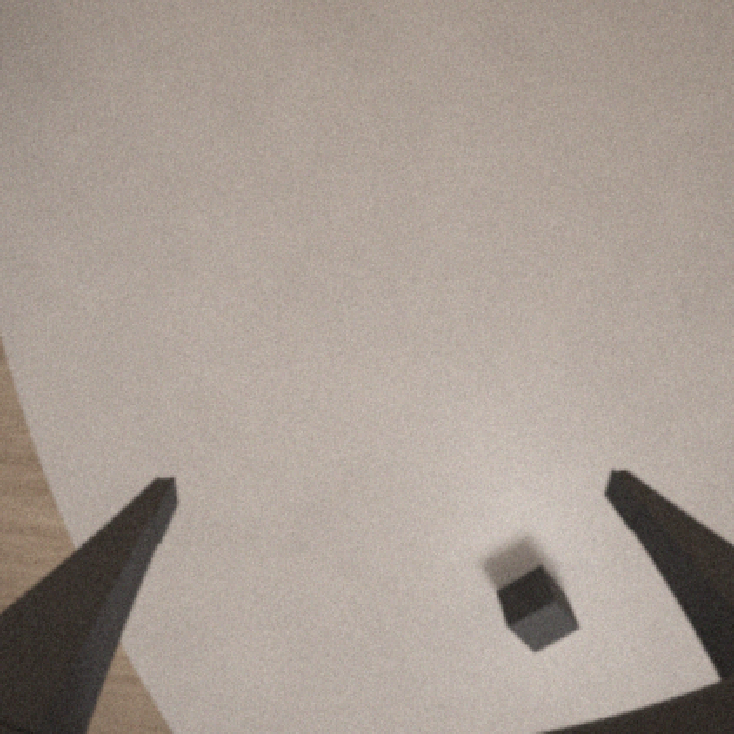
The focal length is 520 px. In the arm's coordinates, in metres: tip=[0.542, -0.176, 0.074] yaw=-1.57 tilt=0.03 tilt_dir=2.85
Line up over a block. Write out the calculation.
Block: pixel (536, 609)
Spot straight below the gripper: (375, 339)
Offset right in the picture ≈ 0.090 m
Offset up in the picture ≈ -0.137 m
Picture right, in the arm's axes = (cos(yaw), sin(yaw)) = (cos(-1.57), sin(-1.57)) = (0.001, -1.000)
Picture up, in the arm's axes = (-sin(yaw), cos(yaw)) = (1.000, 0.001)
Move = offset right · picture right + offset up · picture up = 0.090 · (0.001, -1.000) + (-0.137) · (1.000, 0.001) = (-0.137, -0.090) m
Goal = tip + move = (0.542, -0.176) + (-0.137, -0.090) = (0.405, -0.266) m
Length of the move = √((-0.137)² + (-0.090)²) = 0.164 m
Lined up before the move (within 0.02 m)? 0.164 ≥ 0.02, so no
